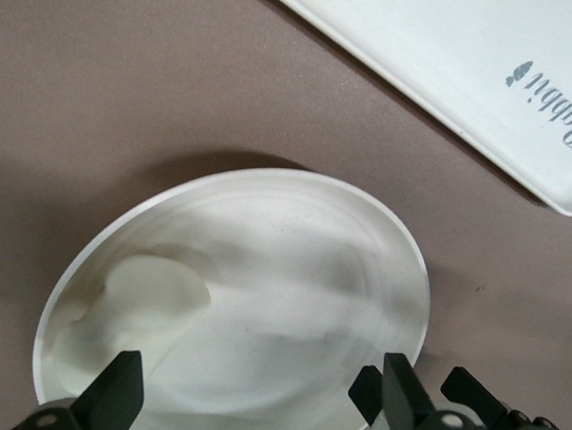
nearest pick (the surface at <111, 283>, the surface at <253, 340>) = The surface at <111, 283>.
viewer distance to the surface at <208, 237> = 7.5 inches.
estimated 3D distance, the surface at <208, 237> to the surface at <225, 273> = 0.9 inches.
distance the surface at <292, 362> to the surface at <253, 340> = 1.2 inches.
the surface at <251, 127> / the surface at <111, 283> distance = 3.5 inches.
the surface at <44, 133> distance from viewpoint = 6.2 inches.
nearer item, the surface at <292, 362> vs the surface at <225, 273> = The surface at <225, 273>.
